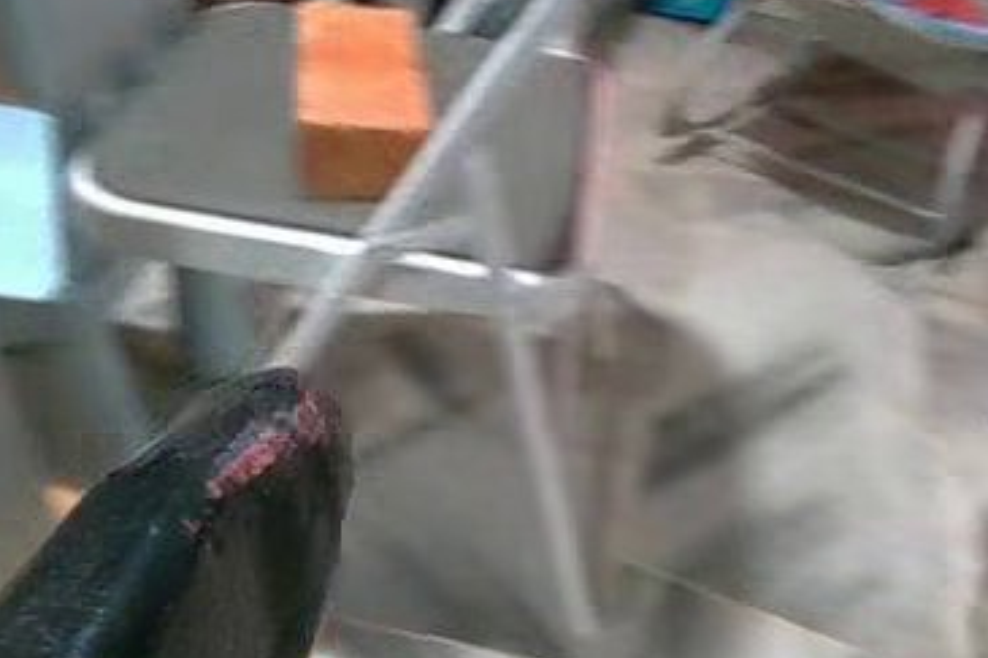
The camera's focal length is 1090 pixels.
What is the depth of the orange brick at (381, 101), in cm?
78.0
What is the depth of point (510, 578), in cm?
104.3
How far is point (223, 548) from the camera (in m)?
0.071
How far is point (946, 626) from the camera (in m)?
1.067
